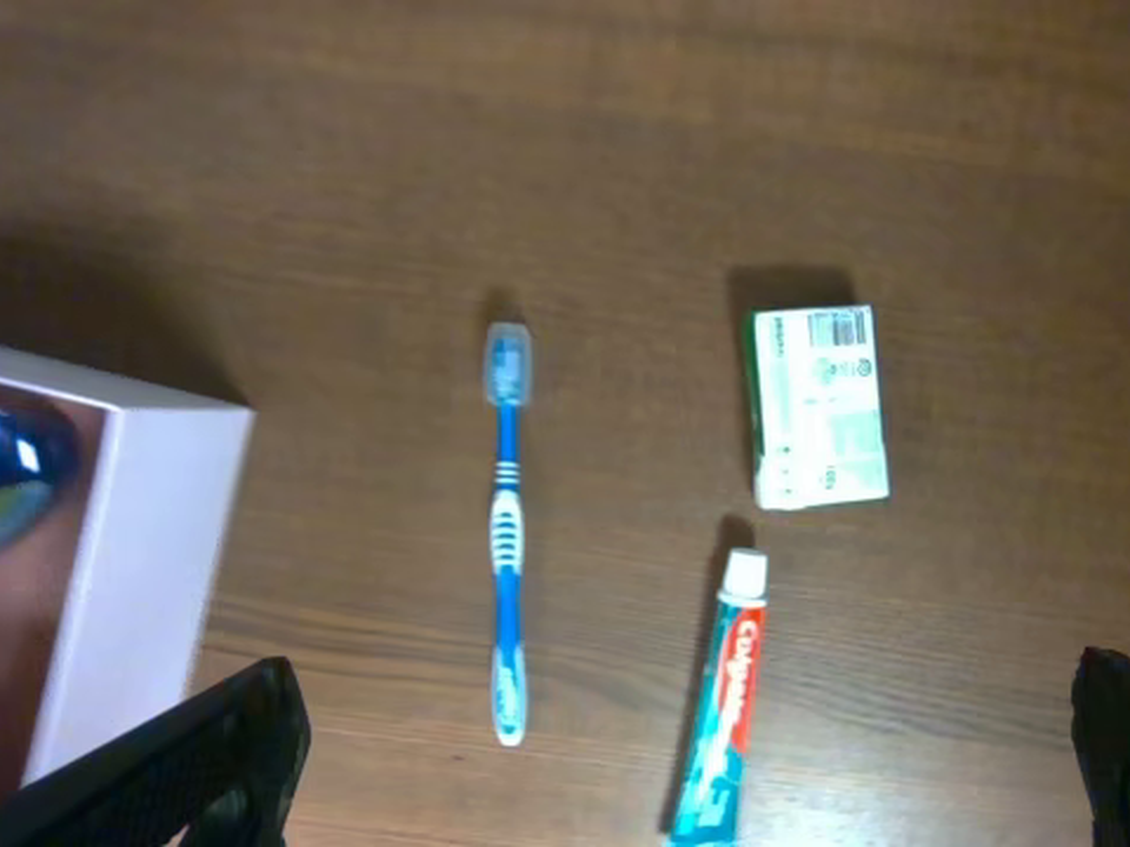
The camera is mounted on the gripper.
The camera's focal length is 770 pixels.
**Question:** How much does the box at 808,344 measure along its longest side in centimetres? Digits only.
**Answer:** 8.5

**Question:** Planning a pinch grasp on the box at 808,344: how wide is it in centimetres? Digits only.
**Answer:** 5.6

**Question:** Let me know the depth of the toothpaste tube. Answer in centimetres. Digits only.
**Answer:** 34.0

